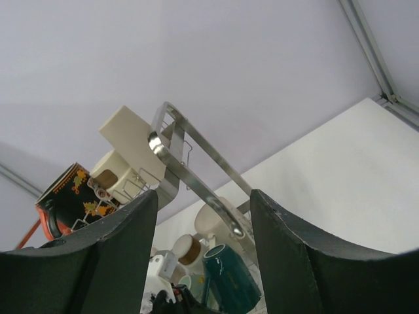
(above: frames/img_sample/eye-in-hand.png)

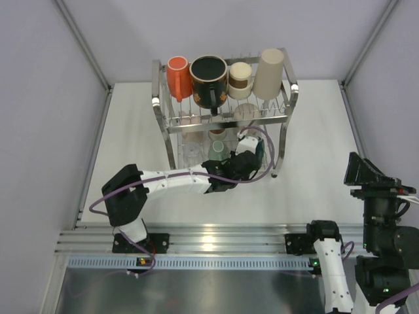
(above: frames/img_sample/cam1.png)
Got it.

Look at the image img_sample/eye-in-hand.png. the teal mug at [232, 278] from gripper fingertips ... 14.2 inches
